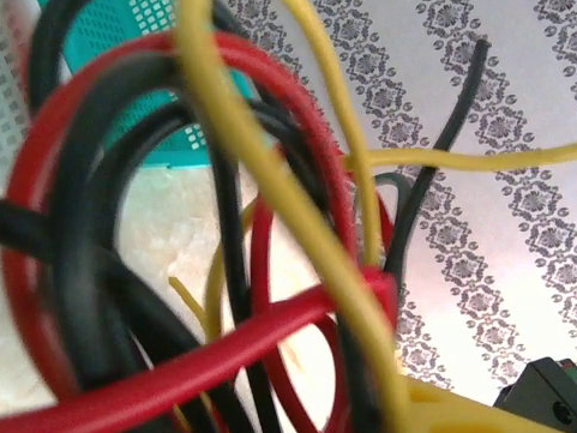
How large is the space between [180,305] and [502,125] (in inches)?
20.11

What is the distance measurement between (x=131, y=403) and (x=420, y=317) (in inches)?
31.19

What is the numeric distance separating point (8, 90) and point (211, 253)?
28.5 cm

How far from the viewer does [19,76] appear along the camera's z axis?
0.342 m

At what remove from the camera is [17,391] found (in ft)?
1.083

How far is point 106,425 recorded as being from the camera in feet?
0.133

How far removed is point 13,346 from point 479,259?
62.8 cm

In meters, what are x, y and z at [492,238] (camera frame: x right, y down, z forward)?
(0.312, 0.033, 0.712)

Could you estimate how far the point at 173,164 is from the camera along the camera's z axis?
0.404 metres

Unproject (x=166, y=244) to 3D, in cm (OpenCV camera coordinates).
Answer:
(-13.2, 3.0, 51.1)

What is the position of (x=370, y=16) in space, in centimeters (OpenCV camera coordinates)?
(12.5, -30.6, 72.2)

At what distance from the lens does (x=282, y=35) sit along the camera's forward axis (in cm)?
78.6

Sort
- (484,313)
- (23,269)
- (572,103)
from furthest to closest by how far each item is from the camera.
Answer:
(484,313), (572,103), (23,269)

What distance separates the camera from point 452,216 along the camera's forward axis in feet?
2.396

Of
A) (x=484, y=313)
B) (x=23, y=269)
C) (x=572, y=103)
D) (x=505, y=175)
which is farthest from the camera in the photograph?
(x=484, y=313)

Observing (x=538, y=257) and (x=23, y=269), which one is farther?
(x=538, y=257)

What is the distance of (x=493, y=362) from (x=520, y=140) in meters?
0.354

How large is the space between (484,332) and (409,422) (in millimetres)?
755

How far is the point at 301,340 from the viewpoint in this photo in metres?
0.654

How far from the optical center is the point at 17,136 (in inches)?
13.59

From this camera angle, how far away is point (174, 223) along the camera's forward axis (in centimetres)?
53.5

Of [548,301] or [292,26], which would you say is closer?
[548,301]
